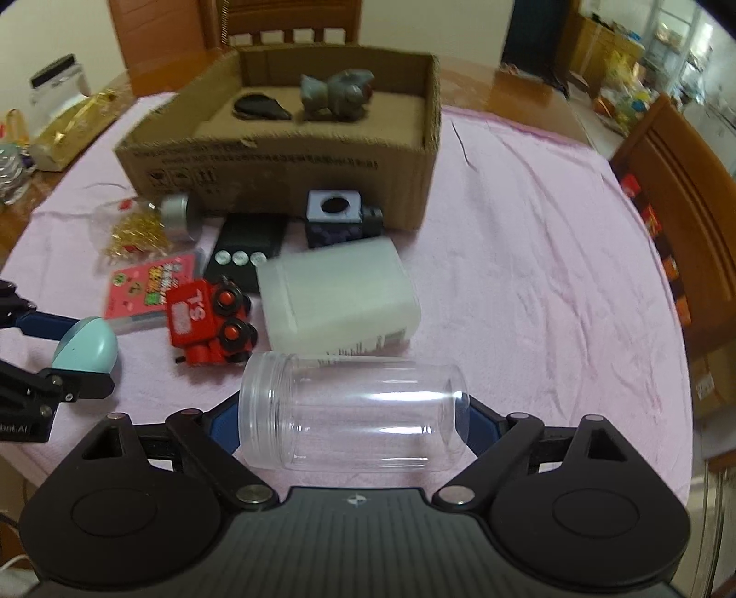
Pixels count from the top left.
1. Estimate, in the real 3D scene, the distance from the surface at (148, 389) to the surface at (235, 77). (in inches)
approximately 15 inches
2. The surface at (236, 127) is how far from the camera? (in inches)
approximately 12 inches
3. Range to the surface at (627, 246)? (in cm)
approximately 26 centimeters
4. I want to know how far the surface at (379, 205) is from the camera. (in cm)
approximately 23 centimeters
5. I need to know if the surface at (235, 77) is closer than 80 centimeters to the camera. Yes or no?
yes
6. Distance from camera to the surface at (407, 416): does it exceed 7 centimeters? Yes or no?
yes
